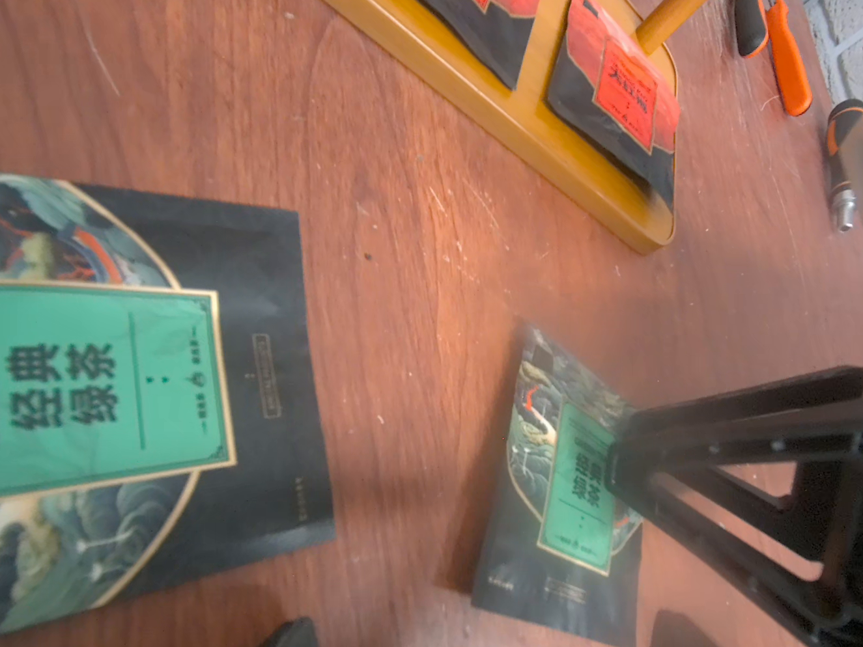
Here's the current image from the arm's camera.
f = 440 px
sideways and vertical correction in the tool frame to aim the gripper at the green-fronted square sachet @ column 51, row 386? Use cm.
8.2 cm to the left; 5.1 cm up
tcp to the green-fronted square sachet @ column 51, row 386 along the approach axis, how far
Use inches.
0.4 in
